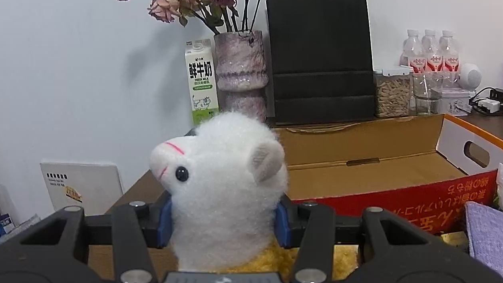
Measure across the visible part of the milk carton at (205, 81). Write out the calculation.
Real size ≈ 7.3 cm
Opposite edges: (188, 83), (215, 80)
Apparent size = √((215 - 188)² + (83 - 80)²) = 27 px
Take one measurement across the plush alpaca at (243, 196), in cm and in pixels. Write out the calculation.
Real size ≈ 4.8 cm
Opposite edges: (172, 203), (285, 193)
Apparent size = √((285 - 172)² + (203 - 193)²) = 113 px
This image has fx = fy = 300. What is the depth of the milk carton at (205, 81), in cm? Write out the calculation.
Depth = focal length × real size / apparent size = 300 × 7.3 / 27 = 81.1 cm
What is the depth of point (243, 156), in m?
0.12
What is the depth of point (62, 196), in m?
1.13
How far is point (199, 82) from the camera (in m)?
0.78
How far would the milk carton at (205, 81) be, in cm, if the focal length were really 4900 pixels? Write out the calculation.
Depth = focal length × real size / apparent size = 4900 × 7.3 / 27 = 1324.8 cm
